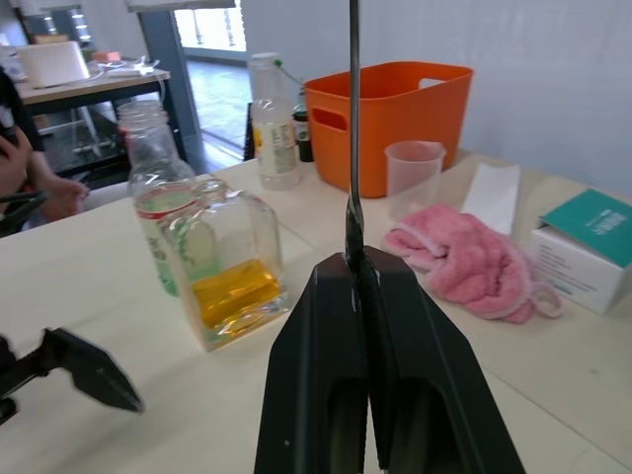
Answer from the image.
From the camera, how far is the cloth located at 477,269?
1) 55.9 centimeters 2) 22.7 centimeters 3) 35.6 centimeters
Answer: 3
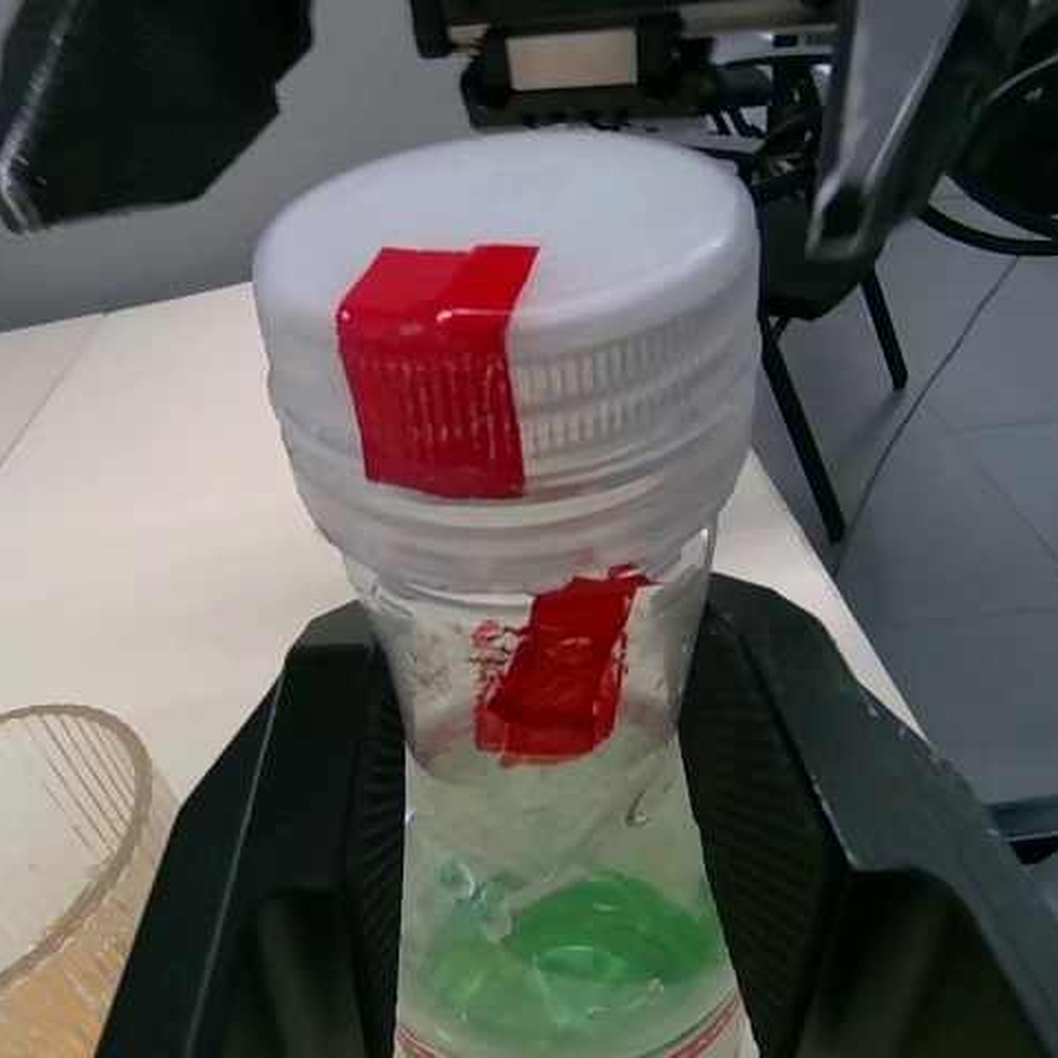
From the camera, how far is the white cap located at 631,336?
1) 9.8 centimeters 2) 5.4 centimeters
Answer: 2
